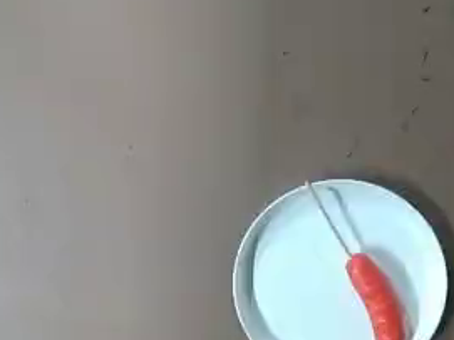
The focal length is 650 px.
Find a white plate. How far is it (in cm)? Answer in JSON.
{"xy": [300, 310], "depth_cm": 57.8}
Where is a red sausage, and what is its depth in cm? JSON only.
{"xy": [367, 277], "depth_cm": 54.5}
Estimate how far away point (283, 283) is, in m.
0.575
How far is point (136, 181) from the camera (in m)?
0.575
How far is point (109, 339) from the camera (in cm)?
60.1
